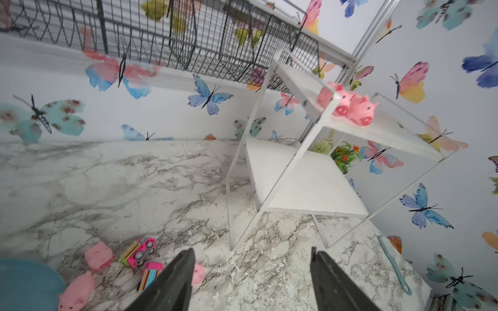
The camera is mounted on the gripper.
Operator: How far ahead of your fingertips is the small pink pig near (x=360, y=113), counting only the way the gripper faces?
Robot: ~0.15 m
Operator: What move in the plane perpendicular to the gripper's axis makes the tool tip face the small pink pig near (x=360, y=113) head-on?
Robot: right by 0.13 m, up by 0.04 m
